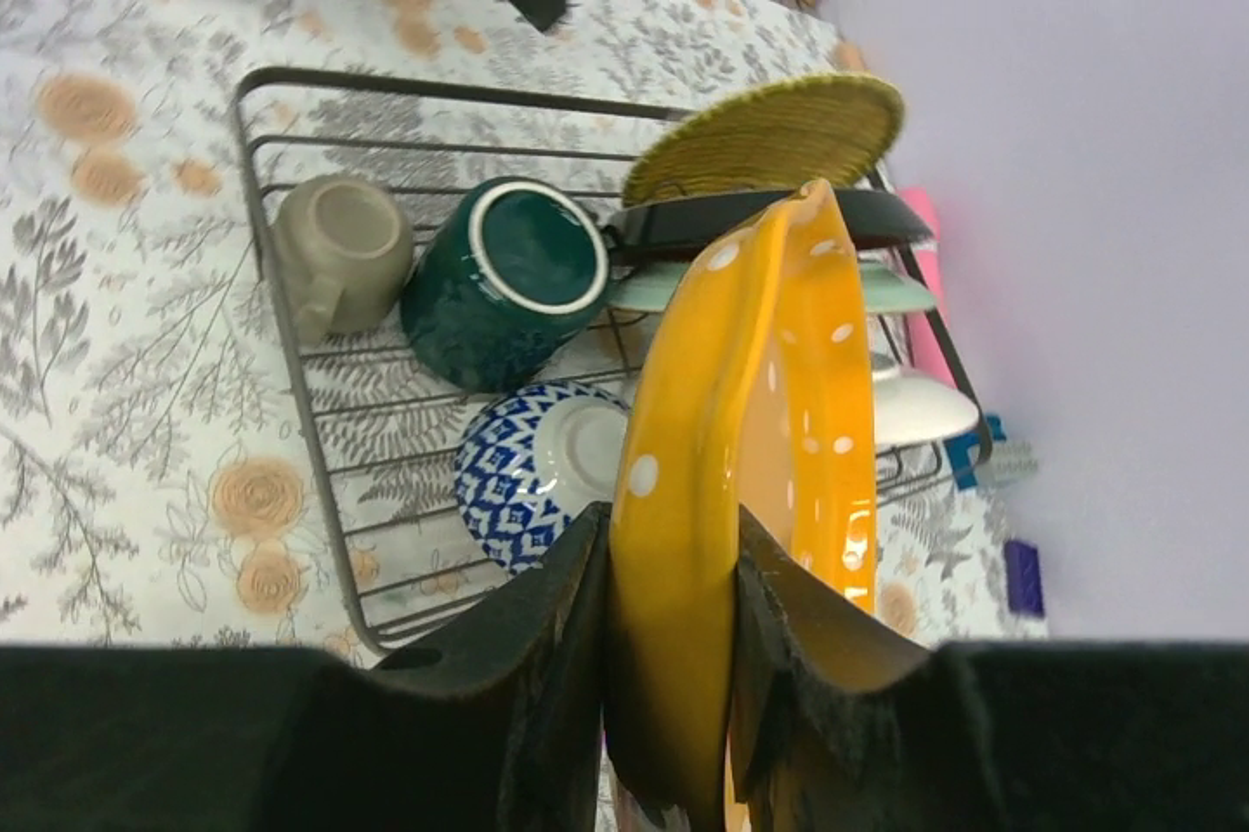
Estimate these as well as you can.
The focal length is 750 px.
If the rack at [431, 137] were picked up and set down at the yellow dotted plate at [807, 129], it would have traveled across the image to the right.
The teal mug is the target; the vertical direction the rack at [431, 137] needs to travel in the image is down.
Sliding the teal mug over to the yellow dotted plate at [807, 129] would move it in the image in this vertical direction: up.
To place the teal mug at the yellow dotted plate at [807, 129], the robot would have to move it horizontally to the right in the image.
